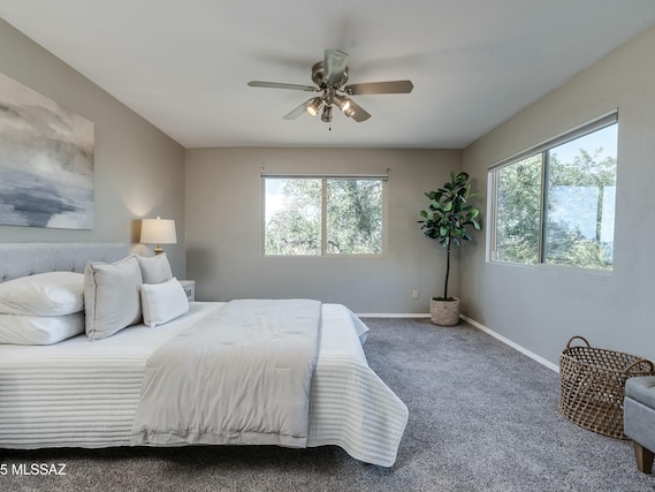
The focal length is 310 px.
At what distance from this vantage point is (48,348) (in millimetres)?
1684

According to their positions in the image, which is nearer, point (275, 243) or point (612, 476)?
point (612, 476)

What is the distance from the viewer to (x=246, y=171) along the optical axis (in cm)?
452

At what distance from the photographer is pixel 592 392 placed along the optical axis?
1823 millimetres

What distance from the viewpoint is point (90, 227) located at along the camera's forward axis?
2694 mm

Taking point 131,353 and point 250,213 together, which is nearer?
point 131,353

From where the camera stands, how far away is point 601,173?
7.62 ft

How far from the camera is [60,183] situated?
2.35m

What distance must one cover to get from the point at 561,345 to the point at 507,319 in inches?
31.2

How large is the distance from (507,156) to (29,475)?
4.43 metres

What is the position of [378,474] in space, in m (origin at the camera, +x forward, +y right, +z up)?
(1.51, 0.25, -1.11)

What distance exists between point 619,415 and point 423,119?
2925 mm

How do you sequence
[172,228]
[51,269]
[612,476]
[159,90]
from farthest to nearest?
[172,228] → [159,90] → [51,269] → [612,476]

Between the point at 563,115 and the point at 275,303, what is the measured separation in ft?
9.56

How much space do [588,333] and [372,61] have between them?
2.64 meters

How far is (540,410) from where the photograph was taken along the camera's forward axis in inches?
80.8

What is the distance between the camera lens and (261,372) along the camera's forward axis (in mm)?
1520

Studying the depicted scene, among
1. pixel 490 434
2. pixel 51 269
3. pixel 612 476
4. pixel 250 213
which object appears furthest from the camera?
pixel 250 213

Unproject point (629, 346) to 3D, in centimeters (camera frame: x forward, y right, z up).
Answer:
(204, 201, -67)

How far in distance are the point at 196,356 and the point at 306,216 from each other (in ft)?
10.6

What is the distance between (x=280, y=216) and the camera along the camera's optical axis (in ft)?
15.1

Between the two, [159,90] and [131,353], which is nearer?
[131,353]

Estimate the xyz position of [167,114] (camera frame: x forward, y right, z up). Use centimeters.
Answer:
(336, -170, 140)
